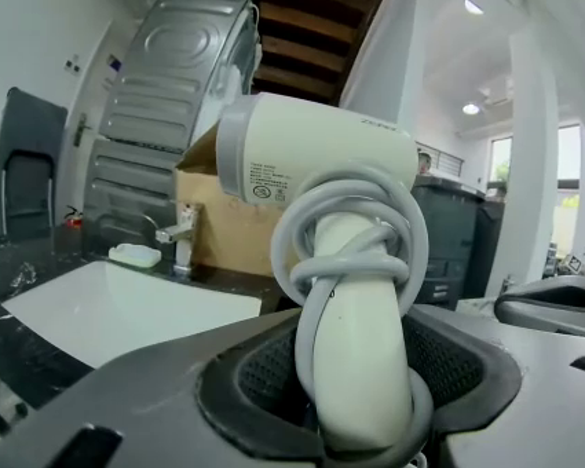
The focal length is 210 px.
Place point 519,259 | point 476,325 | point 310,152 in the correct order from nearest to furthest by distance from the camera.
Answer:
1. point 476,325
2. point 310,152
3. point 519,259

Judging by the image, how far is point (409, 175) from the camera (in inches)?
3.87

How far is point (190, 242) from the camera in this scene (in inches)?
20.81

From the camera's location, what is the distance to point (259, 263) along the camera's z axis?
0.596 metres

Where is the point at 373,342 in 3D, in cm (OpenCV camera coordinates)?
(2.5, 3.7, 6.4)

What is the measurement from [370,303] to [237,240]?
0.535 m

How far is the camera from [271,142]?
100 mm

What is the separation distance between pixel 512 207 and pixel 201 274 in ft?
4.858

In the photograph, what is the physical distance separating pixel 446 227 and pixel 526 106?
0.954 metres

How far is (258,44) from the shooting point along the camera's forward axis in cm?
98.0

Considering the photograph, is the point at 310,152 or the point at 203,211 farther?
the point at 203,211

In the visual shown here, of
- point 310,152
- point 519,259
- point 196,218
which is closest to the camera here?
point 310,152

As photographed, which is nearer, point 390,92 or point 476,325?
point 476,325

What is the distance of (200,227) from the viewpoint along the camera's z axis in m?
0.567

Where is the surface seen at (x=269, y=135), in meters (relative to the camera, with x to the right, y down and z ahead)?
(-0.013, -0.049, 0.100)

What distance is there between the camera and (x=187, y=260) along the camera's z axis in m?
0.535

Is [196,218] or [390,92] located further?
[390,92]

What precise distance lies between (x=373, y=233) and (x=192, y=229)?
20.42 inches

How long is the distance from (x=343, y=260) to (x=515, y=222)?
1355 mm

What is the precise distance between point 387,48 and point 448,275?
143.4cm

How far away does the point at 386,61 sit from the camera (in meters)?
0.892

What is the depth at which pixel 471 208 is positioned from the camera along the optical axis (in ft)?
2.916

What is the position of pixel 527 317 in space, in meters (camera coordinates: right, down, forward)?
(0.168, 0.074, 0.091)
